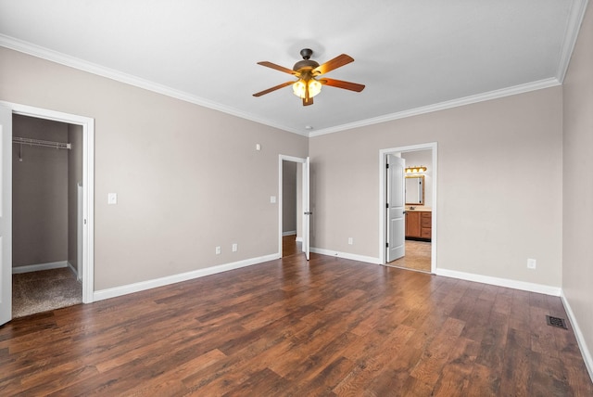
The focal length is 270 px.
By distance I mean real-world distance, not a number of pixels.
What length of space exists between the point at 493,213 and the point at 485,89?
1.70 m

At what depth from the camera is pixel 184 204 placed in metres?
4.00

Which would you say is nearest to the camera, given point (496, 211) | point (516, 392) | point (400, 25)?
point (516, 392)

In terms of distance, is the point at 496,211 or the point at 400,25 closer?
the point at 400,25

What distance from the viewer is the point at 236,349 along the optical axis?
2.21 metres

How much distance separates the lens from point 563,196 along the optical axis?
3289 millimetres

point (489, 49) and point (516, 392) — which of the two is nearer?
point (516, 392)

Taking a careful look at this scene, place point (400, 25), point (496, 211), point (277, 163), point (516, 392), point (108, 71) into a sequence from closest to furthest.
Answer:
point (516, 392) → point (400, 25) → point (108, 71) → point (496, 211) → point (277, 163)

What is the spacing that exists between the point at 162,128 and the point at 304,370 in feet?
11.1

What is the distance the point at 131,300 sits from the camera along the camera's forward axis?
10.6 ft

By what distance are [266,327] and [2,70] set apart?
351cm

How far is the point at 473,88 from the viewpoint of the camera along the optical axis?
3691 millimetres

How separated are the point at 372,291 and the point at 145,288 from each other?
2.94 meters

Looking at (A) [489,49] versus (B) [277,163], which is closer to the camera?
(A) [489,49]

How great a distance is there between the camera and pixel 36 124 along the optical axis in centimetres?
455

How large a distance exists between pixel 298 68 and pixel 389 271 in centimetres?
346

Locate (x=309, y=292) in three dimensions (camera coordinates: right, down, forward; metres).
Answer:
(0.17, 1.20, 3.52)

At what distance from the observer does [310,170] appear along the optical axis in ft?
20.1

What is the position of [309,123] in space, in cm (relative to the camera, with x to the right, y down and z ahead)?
(27, -147, 542)

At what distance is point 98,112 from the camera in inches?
126

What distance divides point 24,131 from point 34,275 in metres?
2.31

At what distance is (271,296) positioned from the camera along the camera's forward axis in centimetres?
338

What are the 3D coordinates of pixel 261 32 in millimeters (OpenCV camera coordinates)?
(-315, -1500, 2492)
